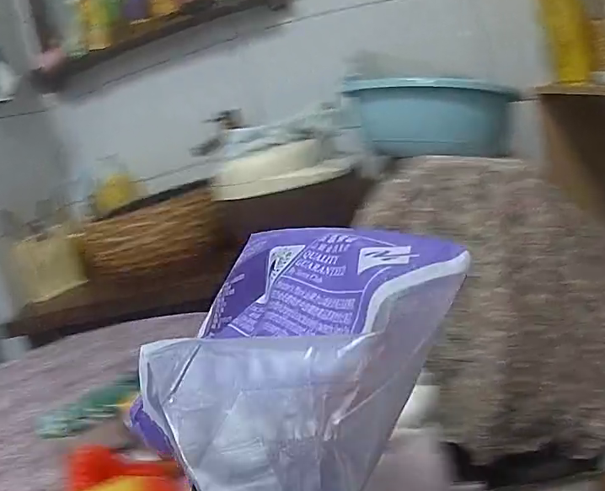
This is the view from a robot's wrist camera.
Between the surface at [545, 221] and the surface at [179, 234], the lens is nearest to the surface at [545, 221].
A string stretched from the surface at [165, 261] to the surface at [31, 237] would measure 40.1 cm.
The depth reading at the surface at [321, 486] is 8.3 cm.
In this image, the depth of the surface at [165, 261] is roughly 96.9 cm.
